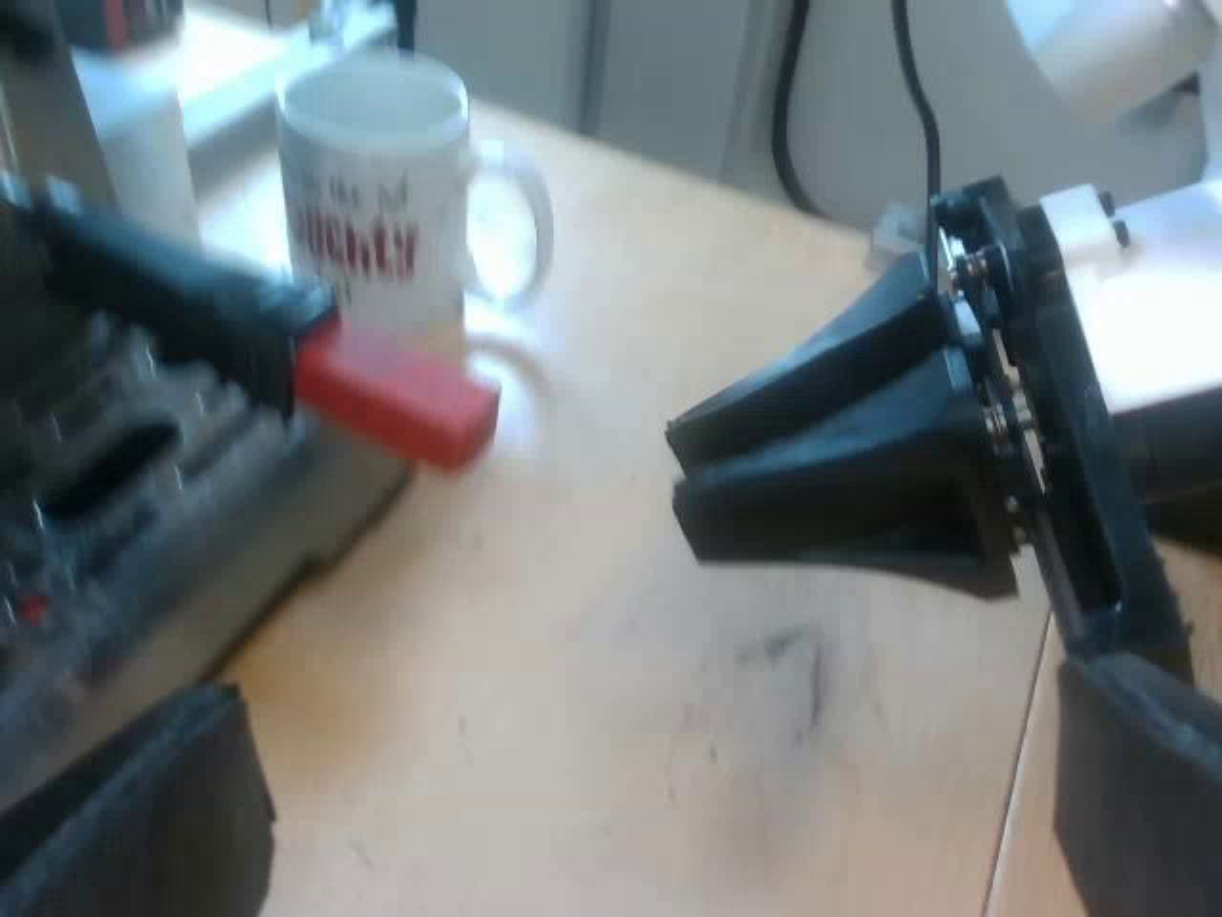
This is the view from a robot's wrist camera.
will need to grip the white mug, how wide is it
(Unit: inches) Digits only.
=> 4
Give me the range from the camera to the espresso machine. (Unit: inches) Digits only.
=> 15
